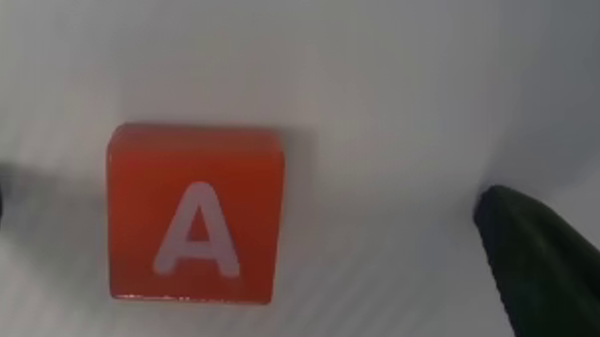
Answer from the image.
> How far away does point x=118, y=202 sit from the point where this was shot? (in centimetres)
Roughly 10.9 cm.
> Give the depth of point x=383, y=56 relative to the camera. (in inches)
Roughly 4.9 in.
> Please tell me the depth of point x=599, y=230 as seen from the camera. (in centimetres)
Roughly 14.1 cm.
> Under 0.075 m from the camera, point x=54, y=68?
No.
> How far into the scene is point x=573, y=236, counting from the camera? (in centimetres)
Roughly 11.2 cm.
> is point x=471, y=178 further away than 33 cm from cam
No.
